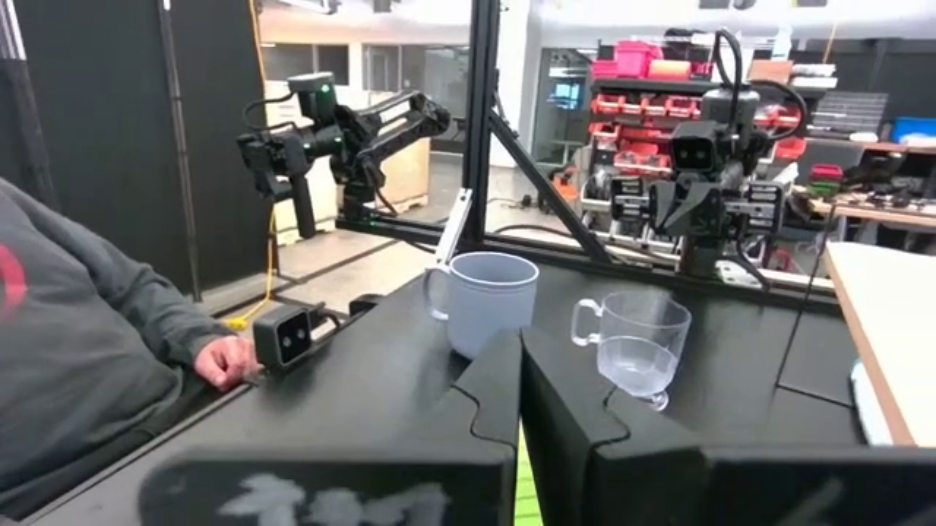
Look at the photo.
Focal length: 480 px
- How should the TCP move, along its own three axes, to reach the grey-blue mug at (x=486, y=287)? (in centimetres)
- right by 0.3 centimetres, down by 11.1 centimetres, forward by 29.8 centimetres
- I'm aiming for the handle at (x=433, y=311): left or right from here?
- left
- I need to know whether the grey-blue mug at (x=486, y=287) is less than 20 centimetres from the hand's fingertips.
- no
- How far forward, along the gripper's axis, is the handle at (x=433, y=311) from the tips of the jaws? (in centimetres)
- 40.3 centimetres
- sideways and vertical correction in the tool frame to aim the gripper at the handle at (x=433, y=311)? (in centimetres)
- left by 5.3 centimetres, down by 18.6 centimetres
